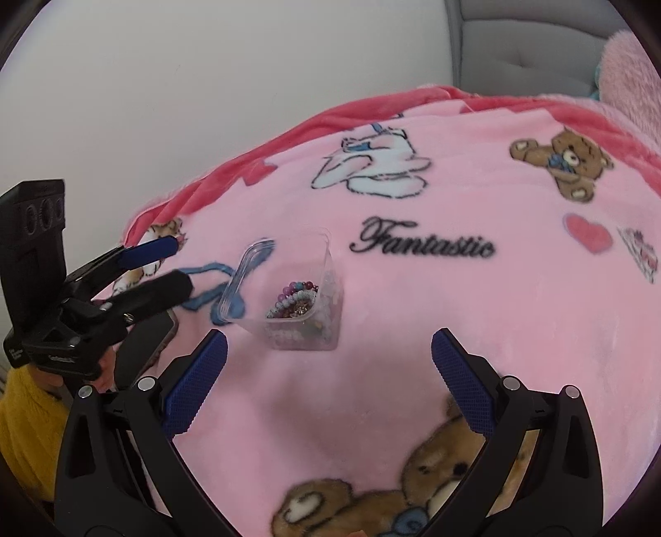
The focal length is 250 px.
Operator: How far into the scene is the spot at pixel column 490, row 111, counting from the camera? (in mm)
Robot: The spot at pixel column 490, row 111 sits about 402 millimeters away.
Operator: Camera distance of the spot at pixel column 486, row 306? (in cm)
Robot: Estimated at 19.6 centimeters.
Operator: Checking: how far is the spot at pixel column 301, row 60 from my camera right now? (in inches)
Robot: About 22.8 inches.
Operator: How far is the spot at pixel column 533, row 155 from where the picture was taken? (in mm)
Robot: Looks like 310 millimeters.
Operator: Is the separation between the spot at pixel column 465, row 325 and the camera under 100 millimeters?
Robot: No.
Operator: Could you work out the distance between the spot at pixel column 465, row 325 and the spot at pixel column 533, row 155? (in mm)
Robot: Approximately 361 millimeters.
